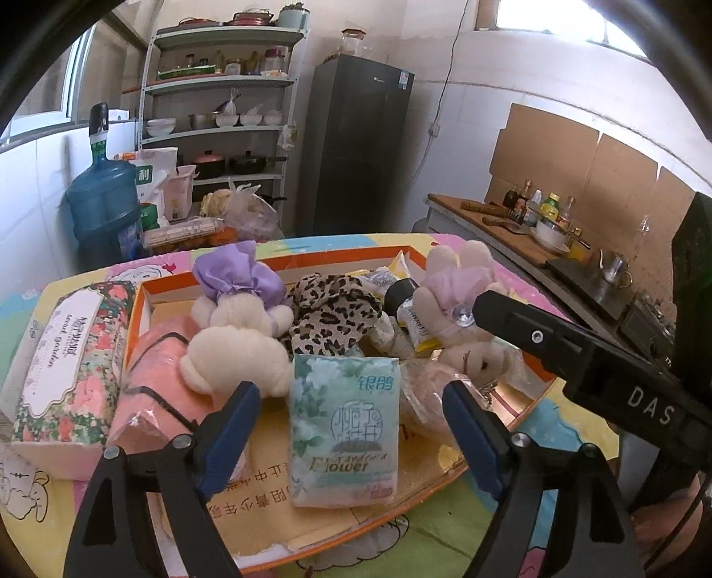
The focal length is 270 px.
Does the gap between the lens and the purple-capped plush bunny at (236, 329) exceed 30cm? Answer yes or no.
No
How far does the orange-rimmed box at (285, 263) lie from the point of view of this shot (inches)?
Its depth is about 10.2in.
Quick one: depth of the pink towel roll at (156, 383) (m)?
Close to 0.099m.
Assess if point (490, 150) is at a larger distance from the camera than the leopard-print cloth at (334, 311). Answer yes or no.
Yes
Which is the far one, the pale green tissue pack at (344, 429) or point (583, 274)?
Point (583, 274) is the more distant one.
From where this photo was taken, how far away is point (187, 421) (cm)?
I'd say 9.5cm.
